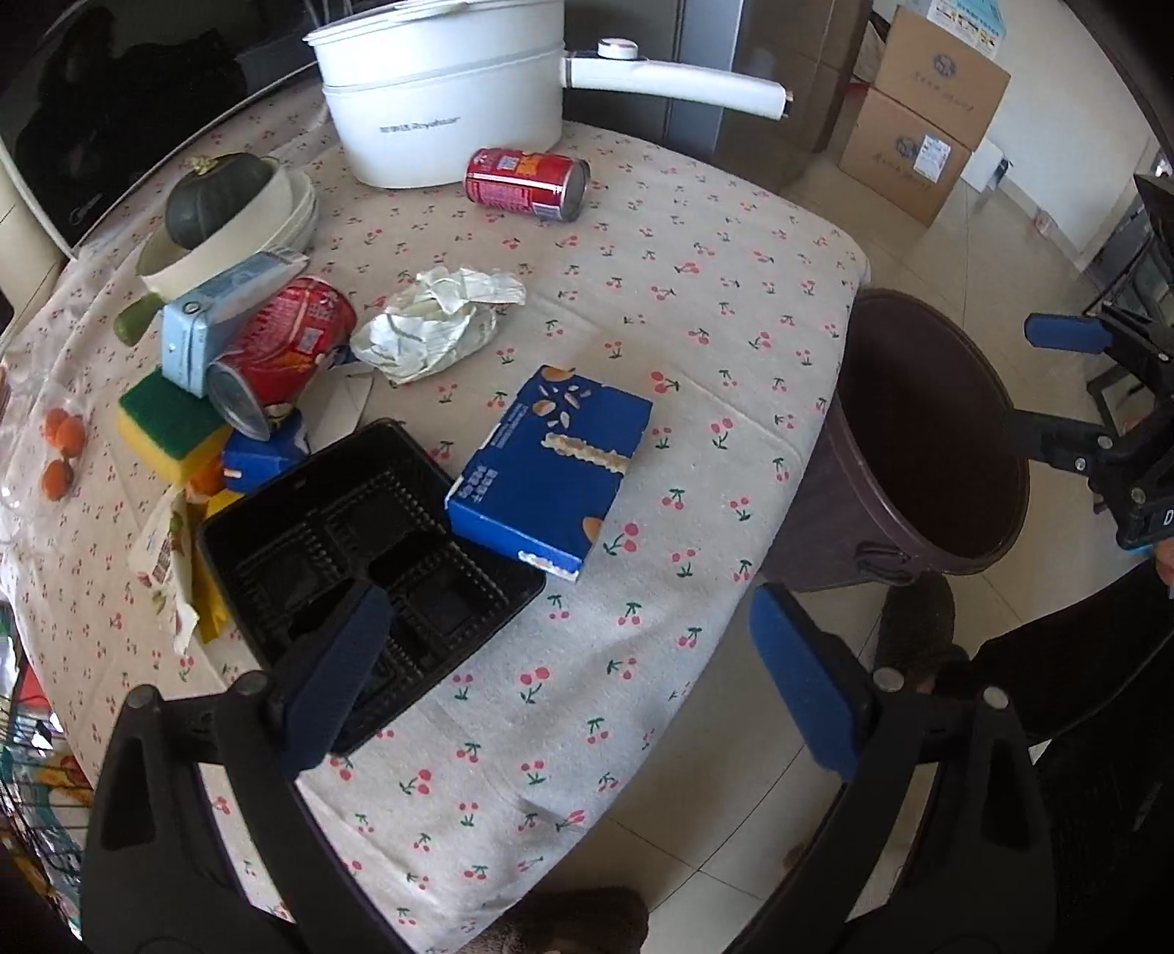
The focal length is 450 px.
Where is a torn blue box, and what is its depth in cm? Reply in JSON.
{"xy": [536, 494], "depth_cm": 16.8}
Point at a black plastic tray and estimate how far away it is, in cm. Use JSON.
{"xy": [360, 508], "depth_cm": 19.1}
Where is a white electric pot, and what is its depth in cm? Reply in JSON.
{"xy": [425, 84], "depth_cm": 23.0}
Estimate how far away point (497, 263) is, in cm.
28.3
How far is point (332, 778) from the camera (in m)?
0.159
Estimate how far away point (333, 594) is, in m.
0.156
